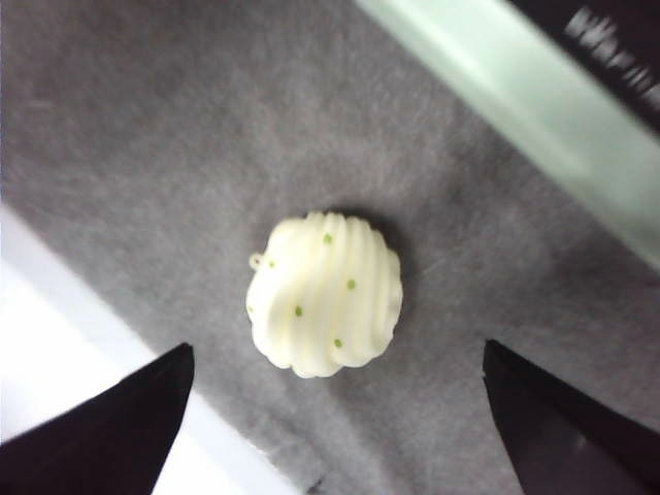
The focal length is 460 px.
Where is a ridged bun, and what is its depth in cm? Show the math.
Location: (325, 293)
Edges: (324, 213), (324, 376)
Size in pixels = 376 - 213 = 163 px
True size ~ 5.5 cm
Depth = focal length * true size / size in pixels = 460 * 5.5 / 163 = 15.5 cm
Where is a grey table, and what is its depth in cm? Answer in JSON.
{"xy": [134, 156], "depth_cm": 18.1}
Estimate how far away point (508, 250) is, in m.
0.165
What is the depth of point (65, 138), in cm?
18.4
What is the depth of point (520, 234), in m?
0.164
